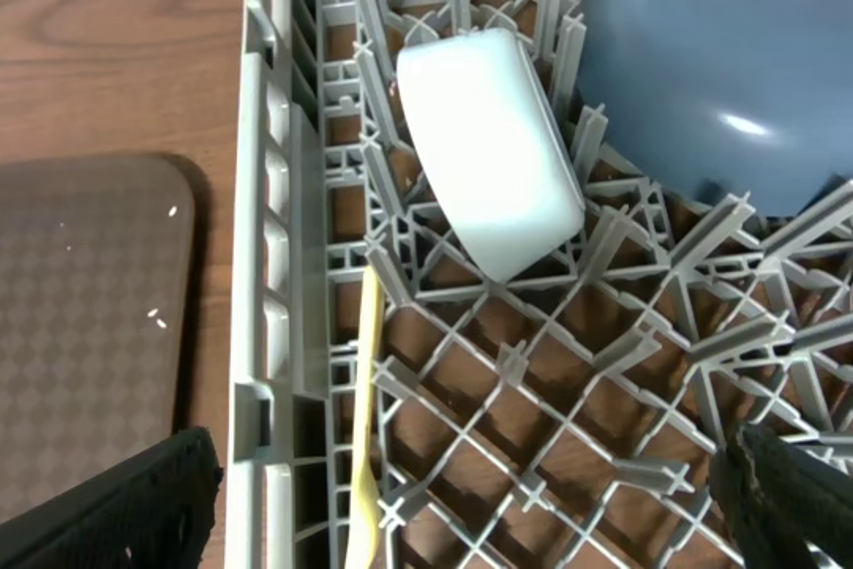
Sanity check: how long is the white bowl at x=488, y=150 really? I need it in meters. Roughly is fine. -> About 0.10 m.
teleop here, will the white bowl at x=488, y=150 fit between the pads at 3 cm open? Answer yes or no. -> no
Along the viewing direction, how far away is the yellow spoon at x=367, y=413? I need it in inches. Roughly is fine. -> 10 in, roughly.
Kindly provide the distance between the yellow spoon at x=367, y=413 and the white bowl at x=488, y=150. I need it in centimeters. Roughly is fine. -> About 14 cm apart.
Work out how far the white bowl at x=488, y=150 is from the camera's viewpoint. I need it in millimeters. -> Estimated at 195 mm.
